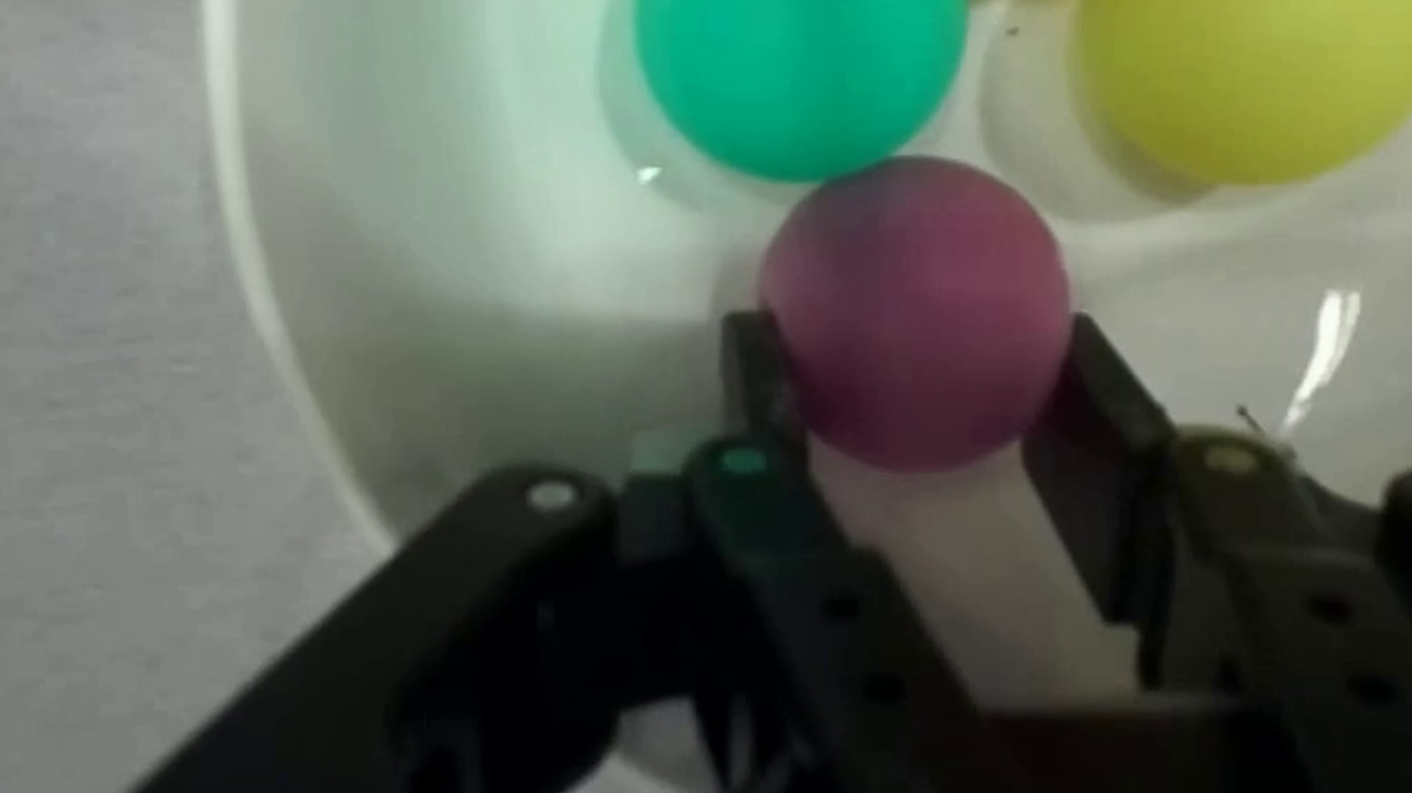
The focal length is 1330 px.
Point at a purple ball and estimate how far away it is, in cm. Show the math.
Location: (912, 261)
Edge pixels: (873, 168), (976, 459)
Span in pixels = sqrt((976 - 873)**2 + (459 - 168)**2) = 309 px
True span ~ 3.6 cm
Distance from the camera = focal length * true span / span in pixels = 1330 * 3.6 / 309 = 15.5 cm
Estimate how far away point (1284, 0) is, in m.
0.15
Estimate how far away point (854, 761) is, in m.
0.08
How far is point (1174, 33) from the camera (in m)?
0.15
